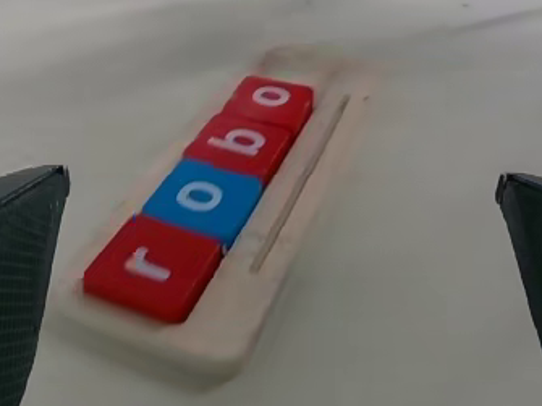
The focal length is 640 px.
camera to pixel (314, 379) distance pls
179 mm

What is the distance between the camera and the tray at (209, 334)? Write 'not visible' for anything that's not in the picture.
179 mm

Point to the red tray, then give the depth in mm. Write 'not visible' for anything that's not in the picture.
not visible

